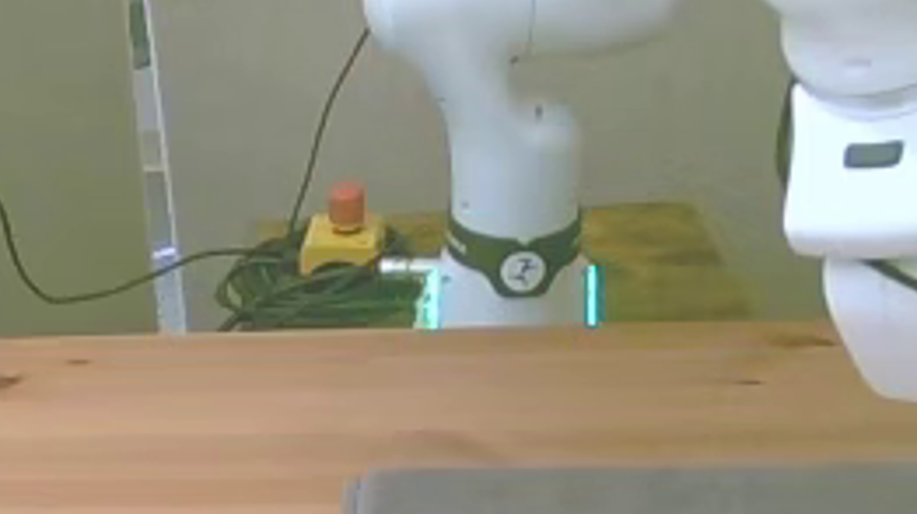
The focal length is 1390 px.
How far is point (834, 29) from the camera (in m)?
0.486
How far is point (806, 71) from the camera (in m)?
0.513
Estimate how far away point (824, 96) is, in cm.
51.5
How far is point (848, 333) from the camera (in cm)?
53.7
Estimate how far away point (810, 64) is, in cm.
50.9
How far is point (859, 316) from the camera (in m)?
0.528
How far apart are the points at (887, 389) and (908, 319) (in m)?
0.044
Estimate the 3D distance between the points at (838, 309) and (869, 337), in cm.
1.6
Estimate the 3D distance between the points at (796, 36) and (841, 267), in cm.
8.8
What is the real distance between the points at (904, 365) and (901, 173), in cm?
8.0
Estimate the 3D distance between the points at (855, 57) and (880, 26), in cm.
1.6
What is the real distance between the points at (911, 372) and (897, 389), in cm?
1.4
